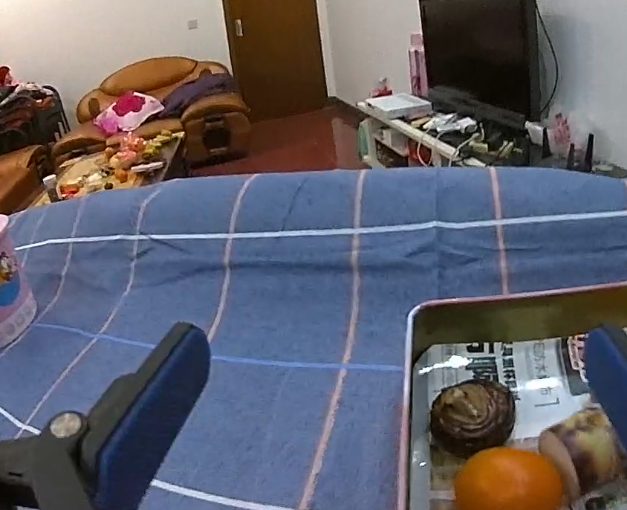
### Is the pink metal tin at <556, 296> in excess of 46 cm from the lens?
no

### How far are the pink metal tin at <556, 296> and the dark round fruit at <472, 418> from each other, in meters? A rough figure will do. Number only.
0.07

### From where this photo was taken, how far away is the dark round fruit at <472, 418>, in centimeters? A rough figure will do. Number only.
17

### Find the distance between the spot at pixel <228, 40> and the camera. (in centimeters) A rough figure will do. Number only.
386

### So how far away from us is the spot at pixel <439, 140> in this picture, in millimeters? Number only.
1600

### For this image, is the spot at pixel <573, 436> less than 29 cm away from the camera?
yes

